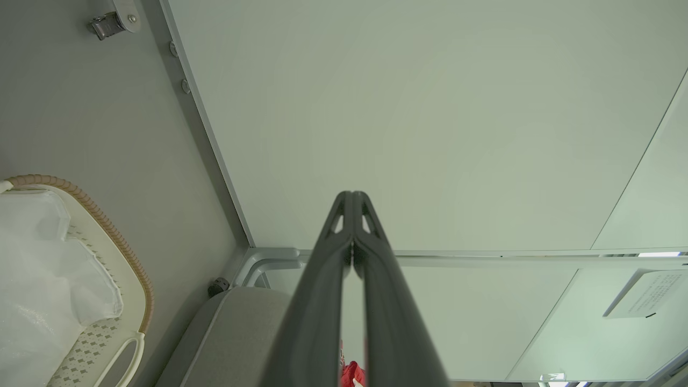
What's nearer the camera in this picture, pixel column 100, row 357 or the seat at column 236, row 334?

pixel column 100, row 357

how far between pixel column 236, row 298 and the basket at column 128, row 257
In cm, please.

approximately 36.9 cm

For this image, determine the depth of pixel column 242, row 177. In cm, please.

approximately 78.0 cm

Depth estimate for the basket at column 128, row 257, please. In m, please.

approximately 0.383 m

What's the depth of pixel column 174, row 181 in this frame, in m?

approximately 0.663 m

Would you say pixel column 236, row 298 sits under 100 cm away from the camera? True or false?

true

